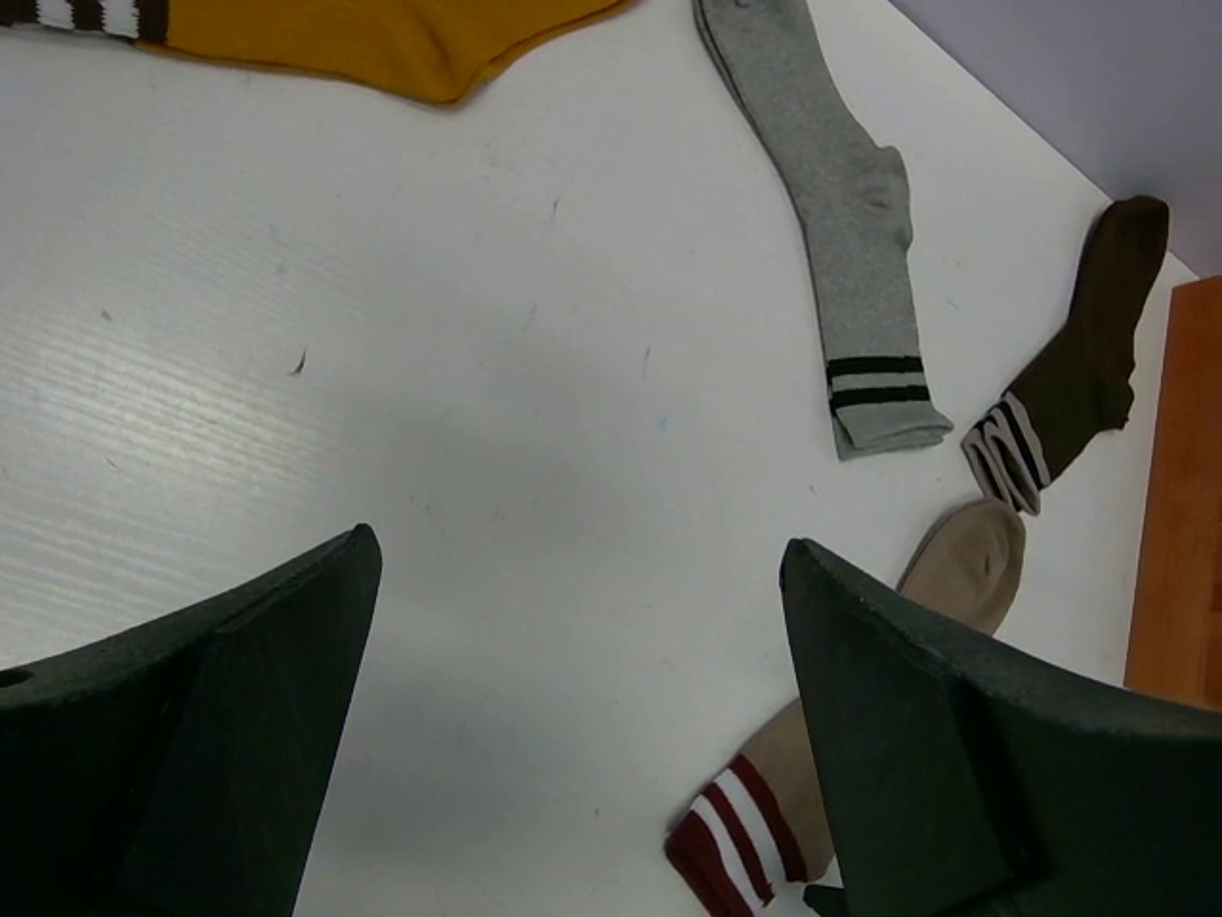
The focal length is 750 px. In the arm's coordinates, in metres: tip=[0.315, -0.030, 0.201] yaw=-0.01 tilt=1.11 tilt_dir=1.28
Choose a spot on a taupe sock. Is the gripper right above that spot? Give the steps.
Taupe sock: pixel (753, 835)
Where the gripper would land: (381, 563)
Error right in the picture ≈ 0.196 m
Error up in the picture ≈ -0.137 m
Picture right, in the arm's axes = (cos(yaw), sin(yaw)) = (cos(-0.01), sin(-0.01)) = (1.000, -0.010)
Picture up, in the arm's axes = (-sin(yaw), cos(yaw)) = (0.010, 1.000)
Move = error right × picture right + error up × picture up = 0.196 × (1.000, -0.010) + (-0.137) × (0.010, 1.000) = (0.195, -0.139) m
New position = tip + move = (0.315, -0.030) + (0.195, -0.139) = (0.510, -0.169) m
Length of the move = √(0.195² + (-0.139)²) = 0.239 m
Lined up (within 0.02 m)? 0.239 ≥ 0.02, so no
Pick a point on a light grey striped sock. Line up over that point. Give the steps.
Light grey striped sock: pixel (846, 182)
Where the gripper would land: (381, 563)
Error right in the picture ≈ 0.258 m
Error up in the picture ≈ 0.234 m
Picture right, in the arm's axes = (cos(yaw), sin(yaw)) = (cos(-0.01), sin(-0.01)) = (1.000, -0.010)
Picture up, in the arm's axes = (-sin(yaw), cos(yaw)) = (0.010, 1.000)
Move = error right × picture right + error up × picture up = 0.258 × (1.000, -0.010) + 0.234 × (0.010, 1.000) = (0.260, 0.231) m
New position = tip + move = (0.315, -0.030) + (0.260, 0.231) = (0.575, 0.201) m
Length of the move = √(0.260² + 0.231²) = 0.348 m
Already lined up (within 0.02 m)? 0.348 ≥ 0.02, so no
